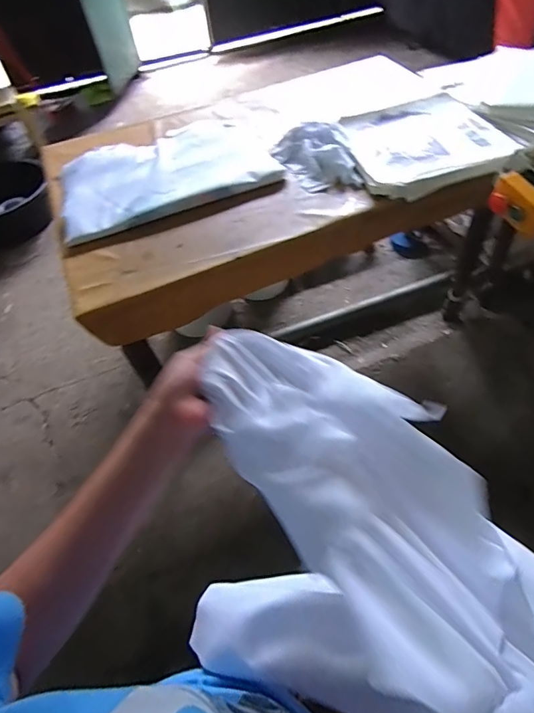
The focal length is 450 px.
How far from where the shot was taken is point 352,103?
4.806 feet

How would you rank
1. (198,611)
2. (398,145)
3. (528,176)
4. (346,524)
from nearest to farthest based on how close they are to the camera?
1. (346,524)
2. (198,611)
3. (528,176)
4. (398,145)

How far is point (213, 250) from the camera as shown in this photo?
98.2 cm

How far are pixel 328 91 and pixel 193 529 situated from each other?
1.511 m

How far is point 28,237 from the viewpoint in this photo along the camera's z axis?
7.583ft

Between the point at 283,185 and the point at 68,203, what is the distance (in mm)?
552

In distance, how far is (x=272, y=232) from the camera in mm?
1003

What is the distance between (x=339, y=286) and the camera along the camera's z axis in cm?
183.1

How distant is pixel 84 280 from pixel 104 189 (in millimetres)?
293

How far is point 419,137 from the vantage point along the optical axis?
113.8 centimetres

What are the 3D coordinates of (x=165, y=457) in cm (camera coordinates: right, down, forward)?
(-8.8, 8.6, 40.6)

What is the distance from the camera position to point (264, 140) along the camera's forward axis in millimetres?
1203

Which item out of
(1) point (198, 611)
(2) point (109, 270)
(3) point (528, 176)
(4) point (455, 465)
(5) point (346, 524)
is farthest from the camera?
(2) point (109, 270)

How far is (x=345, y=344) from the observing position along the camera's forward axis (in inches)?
66.97

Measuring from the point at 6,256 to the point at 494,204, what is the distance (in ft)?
7.476

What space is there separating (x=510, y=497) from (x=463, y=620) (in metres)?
1.131

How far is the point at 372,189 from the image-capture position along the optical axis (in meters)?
1.031

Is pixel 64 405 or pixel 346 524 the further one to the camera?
pixel 64 405

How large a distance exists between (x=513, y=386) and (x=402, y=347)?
0.379 meters

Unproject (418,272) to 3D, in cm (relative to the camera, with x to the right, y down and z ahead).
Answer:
(69.0, -39.2, 197.8)

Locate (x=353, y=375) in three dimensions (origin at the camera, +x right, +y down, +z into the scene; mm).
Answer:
(85, 16, 435)

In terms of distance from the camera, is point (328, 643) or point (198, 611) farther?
point (198, 611)

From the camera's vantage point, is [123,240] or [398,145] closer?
[123,240]
